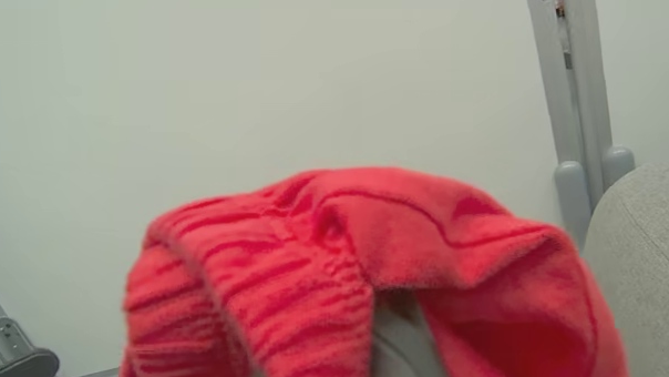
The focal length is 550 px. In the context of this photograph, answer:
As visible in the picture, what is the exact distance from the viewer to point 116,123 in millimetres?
781

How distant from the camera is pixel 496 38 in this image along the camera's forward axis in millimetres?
702

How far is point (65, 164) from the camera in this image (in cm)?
81.0

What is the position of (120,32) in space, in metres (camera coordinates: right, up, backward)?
(-0.290, 0.210, -0.730)

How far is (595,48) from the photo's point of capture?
2.282 ft

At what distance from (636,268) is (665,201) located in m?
0.063

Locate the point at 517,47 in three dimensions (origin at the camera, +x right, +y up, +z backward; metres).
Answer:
(0.236, 0.182, -0.703)

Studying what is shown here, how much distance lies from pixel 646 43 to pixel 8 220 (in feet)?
3.150

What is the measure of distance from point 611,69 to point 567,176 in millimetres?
151

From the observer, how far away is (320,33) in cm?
71.5

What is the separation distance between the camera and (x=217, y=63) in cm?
73.8

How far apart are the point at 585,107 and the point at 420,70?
0.225m

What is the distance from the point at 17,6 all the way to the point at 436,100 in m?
0.581

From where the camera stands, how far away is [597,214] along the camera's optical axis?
0.512 m

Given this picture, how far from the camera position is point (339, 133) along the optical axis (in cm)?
76.5

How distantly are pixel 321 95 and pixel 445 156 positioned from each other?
0.636 feet

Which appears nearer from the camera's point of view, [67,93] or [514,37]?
[514,37]

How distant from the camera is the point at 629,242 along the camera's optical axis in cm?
43.0

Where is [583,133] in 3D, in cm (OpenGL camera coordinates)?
(33.8, 7.4, -74.2)
